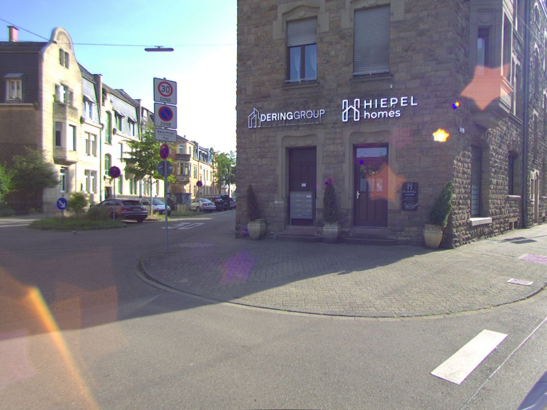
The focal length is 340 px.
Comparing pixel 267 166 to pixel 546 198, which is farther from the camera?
pixel 546 198

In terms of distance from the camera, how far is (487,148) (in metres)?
12.2

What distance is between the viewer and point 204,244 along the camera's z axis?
10438 millimetres

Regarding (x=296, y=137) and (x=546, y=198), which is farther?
(x=546, y=198)

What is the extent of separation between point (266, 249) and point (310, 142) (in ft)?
12.8

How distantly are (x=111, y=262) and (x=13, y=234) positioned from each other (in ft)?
27.5

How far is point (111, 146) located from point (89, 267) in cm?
3461

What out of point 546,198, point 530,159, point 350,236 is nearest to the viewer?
point 350,236

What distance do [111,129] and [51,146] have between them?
396 inches

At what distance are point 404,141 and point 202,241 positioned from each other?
23.1ft

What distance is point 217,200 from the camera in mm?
38297

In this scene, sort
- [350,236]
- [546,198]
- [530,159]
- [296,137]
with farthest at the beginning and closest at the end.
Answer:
[546,198], [530,159], [296,137], [350,236]

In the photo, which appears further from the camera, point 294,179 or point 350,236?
point 294,179

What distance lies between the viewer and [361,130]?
34.3ft

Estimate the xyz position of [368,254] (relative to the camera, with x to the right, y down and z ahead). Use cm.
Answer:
(237, 119, 843)

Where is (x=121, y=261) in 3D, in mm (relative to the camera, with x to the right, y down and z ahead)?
(-3775, 1341, 8589)

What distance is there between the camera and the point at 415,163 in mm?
9865

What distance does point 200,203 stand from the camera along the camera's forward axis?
116 feet

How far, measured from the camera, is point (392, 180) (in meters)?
10.1

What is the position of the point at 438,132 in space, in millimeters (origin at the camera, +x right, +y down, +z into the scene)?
(4764, -2006, 9613)

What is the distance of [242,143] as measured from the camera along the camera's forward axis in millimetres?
11907

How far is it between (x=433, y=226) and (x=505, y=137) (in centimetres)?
721

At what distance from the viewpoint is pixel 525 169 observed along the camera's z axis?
16.1 metres
